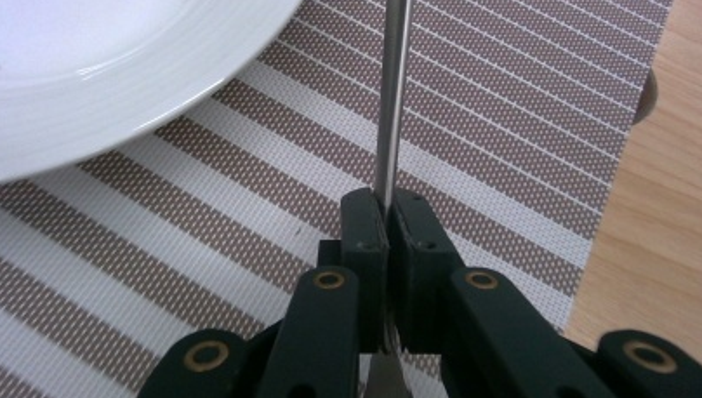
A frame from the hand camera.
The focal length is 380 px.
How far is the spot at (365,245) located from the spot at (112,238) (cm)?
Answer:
About 8.9 cm
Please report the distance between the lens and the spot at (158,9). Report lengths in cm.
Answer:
About 13.6 cm
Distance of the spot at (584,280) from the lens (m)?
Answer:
About 0.132 m
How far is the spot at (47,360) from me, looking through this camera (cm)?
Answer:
About 10.7 cm
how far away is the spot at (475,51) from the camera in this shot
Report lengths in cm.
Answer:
About 15.6 cm
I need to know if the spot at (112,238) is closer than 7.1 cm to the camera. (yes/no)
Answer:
No
